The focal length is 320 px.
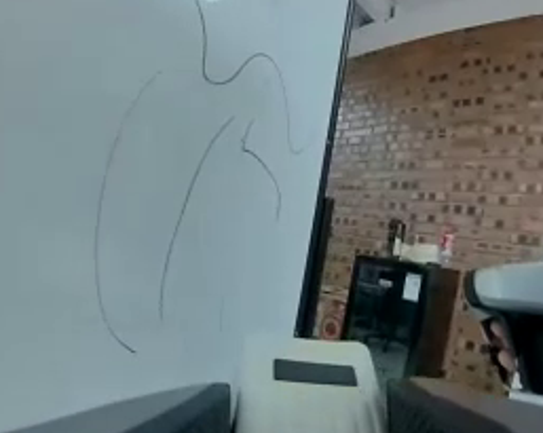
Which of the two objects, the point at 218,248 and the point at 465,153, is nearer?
the point at 218,248

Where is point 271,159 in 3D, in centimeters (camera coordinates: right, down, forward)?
(-0.1, -7.7, 42.5)

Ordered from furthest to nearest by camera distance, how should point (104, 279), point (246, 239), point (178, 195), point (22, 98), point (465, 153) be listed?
point (465, 153) > point (246, 239) > point (178, 195) > point (104, 279) > point (22, 98)

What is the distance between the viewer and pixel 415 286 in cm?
124.4

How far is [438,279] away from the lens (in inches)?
50.18

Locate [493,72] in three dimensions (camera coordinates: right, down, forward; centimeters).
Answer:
(128.7, -85.7, 150.7)

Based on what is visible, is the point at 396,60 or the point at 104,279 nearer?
the point at 104,279

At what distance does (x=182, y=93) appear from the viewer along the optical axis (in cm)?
32.1

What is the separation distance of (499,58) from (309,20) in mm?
1762

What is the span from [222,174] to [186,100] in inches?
3.63

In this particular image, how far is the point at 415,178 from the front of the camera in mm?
1796

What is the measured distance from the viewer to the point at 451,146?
1.652m

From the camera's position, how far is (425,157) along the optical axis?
1765 mm

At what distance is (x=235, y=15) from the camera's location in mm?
355

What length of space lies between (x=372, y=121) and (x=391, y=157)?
0.331 meters

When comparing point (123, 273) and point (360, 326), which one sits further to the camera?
point (360, 326)

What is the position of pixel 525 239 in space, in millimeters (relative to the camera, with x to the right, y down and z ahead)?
(1252, 121, 1289)

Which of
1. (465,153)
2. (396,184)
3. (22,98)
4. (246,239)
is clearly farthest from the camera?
(396,184)

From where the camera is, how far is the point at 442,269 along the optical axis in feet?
4.306

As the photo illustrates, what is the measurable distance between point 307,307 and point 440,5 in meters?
2.393

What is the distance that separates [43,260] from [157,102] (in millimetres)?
179

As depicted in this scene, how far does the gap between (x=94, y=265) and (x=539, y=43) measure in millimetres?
2231

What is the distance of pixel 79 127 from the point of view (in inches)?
9.96
